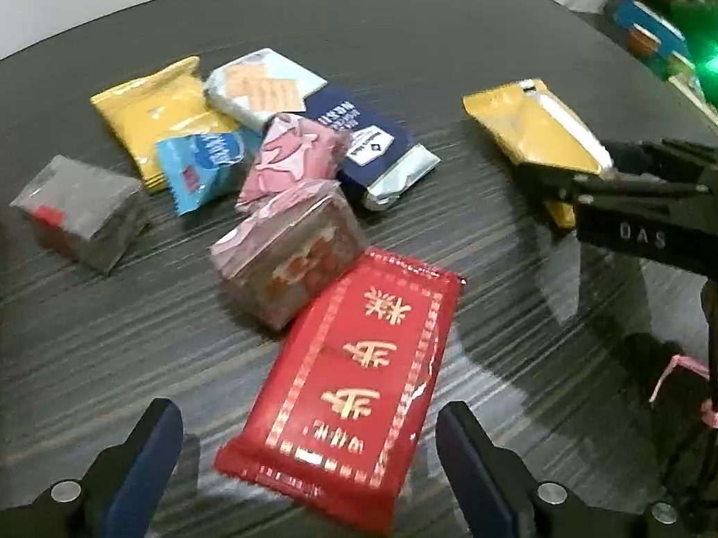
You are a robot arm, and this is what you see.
**Reading the objects left to right like words in a sentence, does the grey block at 84,218 come after or before the long red packet at 361,371?**
Before.

**If a card slides sideways across the lens and the long red packet at 361,371 is still visible after the grey block at 84,218 is hidden, which side did the card come from, left or right?**
Left.

